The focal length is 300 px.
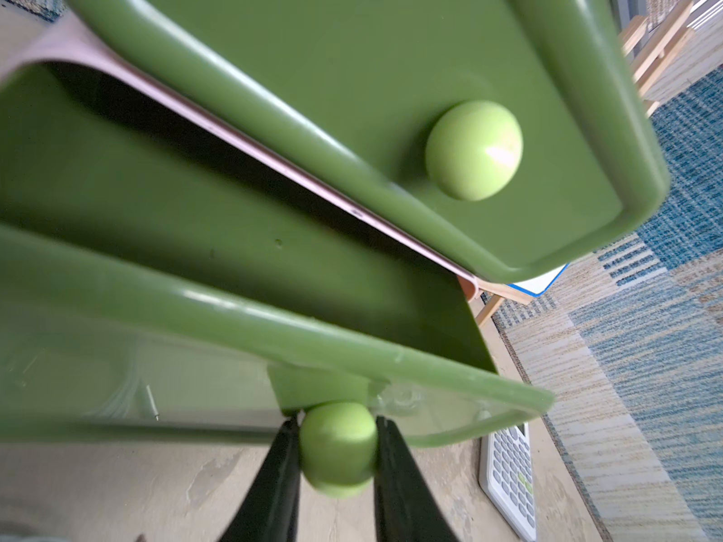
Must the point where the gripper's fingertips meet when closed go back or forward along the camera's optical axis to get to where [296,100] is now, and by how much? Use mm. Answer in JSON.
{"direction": "back", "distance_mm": 30}

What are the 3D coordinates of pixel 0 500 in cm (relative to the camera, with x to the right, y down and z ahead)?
(-14.2, 8.5, 11.1)

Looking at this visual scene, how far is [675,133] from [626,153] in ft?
1.946

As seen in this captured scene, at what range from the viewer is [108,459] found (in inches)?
5.40

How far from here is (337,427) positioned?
0.078 m

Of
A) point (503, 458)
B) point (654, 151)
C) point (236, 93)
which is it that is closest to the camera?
point (236, 93)

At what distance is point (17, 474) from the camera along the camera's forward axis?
0.116m

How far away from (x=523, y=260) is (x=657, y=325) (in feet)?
1.740

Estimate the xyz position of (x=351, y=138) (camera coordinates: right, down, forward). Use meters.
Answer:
(-0.003, -0.031, 0.075)

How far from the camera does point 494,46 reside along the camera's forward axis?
0.064 meters

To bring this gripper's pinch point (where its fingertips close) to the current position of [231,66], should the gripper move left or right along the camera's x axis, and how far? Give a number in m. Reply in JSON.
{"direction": "left", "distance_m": 0.020}

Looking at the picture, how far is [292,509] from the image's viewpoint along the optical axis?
64 millimetres

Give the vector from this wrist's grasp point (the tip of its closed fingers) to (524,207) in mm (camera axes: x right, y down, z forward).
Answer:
(60, -68, 7)

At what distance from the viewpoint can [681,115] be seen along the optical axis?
0.491m

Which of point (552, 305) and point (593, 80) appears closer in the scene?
point (593, 80)

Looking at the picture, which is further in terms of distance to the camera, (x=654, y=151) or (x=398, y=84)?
(x=654, y=151)

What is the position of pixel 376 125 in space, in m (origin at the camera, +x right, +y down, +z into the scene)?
(0.003, -0.033, 0.073)

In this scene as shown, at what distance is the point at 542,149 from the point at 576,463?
64.2 centimetres

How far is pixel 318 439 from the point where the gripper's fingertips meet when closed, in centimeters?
2.1

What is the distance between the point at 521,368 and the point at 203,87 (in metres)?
0.676

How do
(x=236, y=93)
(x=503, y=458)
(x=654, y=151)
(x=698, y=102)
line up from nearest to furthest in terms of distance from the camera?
(x=236, y=93), (x=654, y=151), (x=503, y=458), (x=698, y=102)

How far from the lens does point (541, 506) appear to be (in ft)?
1.268

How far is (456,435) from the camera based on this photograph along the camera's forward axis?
0.455 ft

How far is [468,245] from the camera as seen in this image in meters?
0.113

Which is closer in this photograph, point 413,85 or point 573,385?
point 413,85

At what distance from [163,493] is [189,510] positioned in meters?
0.015
